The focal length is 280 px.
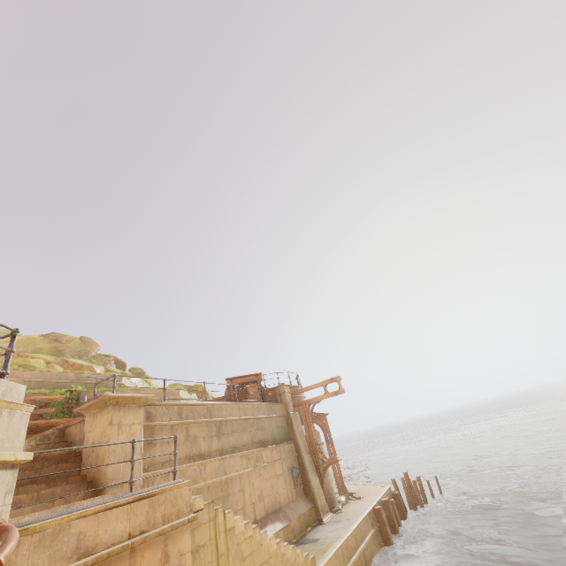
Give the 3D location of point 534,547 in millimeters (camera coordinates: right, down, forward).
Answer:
(10988, 11568, 12359)

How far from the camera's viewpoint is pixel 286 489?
1394 centimetres

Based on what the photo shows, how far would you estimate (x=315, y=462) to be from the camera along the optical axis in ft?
53.9

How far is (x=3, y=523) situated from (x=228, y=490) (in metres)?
8.98

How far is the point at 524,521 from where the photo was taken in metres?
15.0

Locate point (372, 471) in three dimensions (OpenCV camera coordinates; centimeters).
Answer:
(1363, 2867, 4297)

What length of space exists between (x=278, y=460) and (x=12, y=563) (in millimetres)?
11778

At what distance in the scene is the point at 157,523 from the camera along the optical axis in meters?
5.80

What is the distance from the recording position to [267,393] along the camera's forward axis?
715 inches

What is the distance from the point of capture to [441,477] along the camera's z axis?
96.1 ft

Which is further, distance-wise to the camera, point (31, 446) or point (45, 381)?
point (45, 381)

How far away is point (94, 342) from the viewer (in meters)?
28.8

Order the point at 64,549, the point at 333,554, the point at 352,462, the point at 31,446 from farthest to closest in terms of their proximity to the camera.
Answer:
the point at 352,462, the point at 333,554, the point at 31,446, the point at 64,549

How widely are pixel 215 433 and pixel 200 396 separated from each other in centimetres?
1178

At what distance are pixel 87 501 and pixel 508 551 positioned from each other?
56.3ft

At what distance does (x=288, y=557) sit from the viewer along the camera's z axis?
28.0ft

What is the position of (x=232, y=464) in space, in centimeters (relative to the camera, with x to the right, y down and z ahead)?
(-209, 748, 1164)

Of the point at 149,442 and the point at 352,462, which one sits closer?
the point at 149,442

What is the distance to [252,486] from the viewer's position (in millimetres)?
12078

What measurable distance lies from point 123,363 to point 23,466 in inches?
1003

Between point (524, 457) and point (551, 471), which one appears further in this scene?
point (524, 457)

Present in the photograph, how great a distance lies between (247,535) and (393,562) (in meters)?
10.9

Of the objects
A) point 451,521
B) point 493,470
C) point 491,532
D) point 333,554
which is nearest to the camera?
point 333,554
